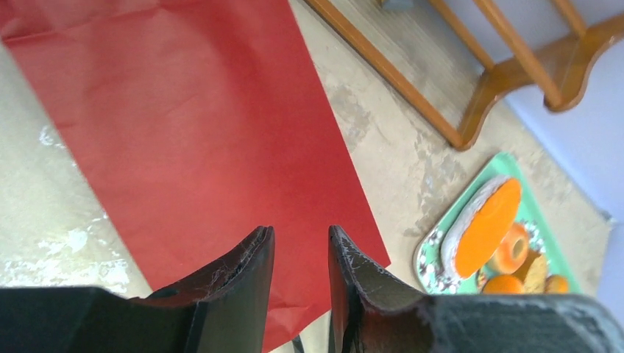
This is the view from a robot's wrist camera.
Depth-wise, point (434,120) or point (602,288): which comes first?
I'd say point (434,120).
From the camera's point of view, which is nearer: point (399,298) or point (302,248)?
That's point (399,298).
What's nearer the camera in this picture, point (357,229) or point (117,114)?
That would be point (117,114).
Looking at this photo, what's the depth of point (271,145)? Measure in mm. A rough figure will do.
Estimated at 314 millimetres.
